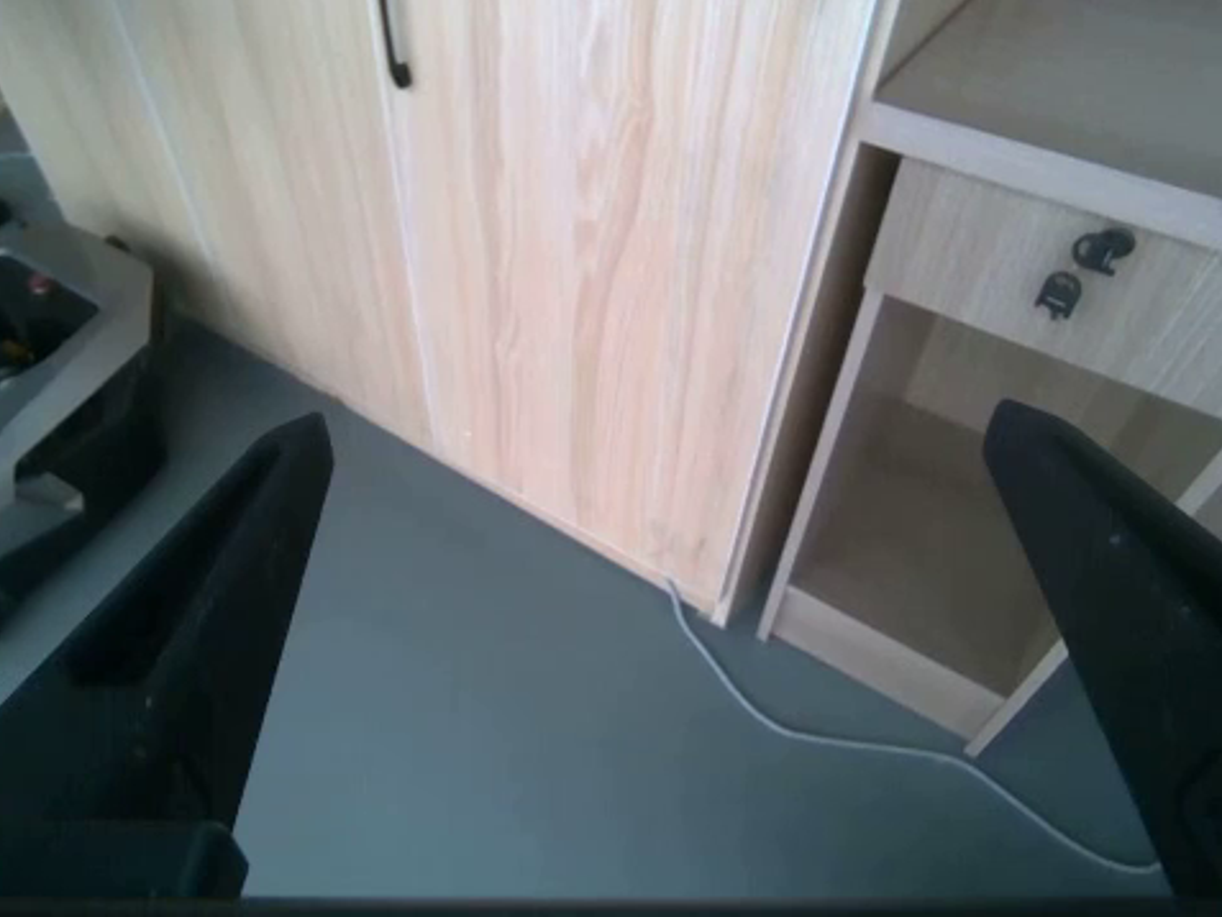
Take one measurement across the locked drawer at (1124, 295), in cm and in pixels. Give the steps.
Actual size ~ 10.2 cm
Endpoints: (1101, 372), (1144, 232)
Size in the image = sqrt((1144 - 1101)**2 + (372 - 232)**2) = 146 px
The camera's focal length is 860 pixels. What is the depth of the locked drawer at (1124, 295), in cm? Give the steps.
Distance from the camera = focal length * actual size / size in the image = 860 * 10.2 / 146 = 60.1 cm
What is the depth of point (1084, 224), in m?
0.545
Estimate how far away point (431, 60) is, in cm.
73.7
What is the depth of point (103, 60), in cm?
101.0
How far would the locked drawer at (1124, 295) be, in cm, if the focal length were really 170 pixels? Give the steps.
Distance from the camera = focal length * actual size / size in the image = 170 * 10.2 / 146 = 11.9 cm
